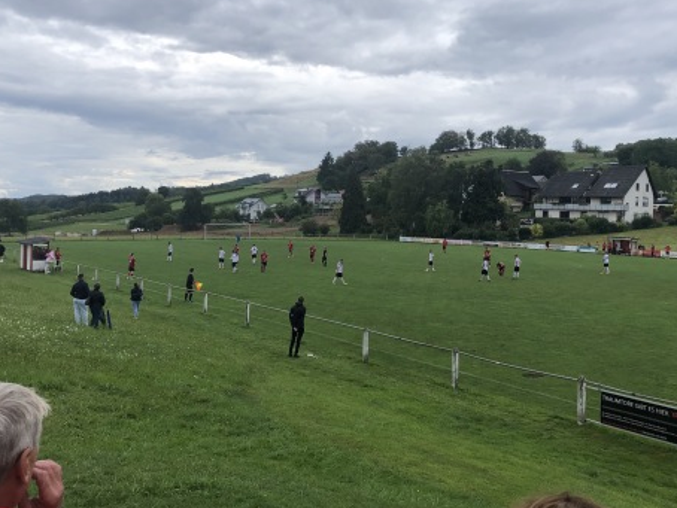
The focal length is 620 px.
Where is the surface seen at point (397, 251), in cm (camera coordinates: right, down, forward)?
(604, -31, 6375)

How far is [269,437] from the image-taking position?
987cm

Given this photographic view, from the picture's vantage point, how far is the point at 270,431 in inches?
403

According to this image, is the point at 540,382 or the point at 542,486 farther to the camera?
the point at 540,382

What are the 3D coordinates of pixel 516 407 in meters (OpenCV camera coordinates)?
(4.01, 3.45, 14.17)

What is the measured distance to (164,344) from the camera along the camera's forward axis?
16.2 meters

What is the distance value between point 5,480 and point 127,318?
20.9 m

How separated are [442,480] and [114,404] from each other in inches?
223

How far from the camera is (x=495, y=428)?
1268cm

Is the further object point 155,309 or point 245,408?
point 155,309

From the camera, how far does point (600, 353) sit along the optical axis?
1898 cm

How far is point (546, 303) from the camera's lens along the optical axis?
28339 mm

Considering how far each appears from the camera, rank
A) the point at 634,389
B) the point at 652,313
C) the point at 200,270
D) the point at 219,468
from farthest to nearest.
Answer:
the point at 200,270 > the point at 652,313 > the point at 634,389 > the point at 219,468

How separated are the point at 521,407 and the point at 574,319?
11.4 metres

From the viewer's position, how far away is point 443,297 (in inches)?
1179

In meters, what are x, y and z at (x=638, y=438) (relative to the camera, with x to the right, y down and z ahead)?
(6.02, 3.70, 12.69)

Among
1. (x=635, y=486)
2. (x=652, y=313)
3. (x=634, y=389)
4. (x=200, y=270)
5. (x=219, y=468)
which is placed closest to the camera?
(x=219, y=468)

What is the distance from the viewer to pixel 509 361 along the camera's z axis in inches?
718

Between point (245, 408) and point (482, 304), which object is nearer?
point (245, 408)

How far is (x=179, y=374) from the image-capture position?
42.5ft

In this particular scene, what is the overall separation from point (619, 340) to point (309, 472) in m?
15.8

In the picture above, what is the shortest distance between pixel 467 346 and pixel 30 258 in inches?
1210

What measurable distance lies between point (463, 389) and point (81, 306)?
38.8ft
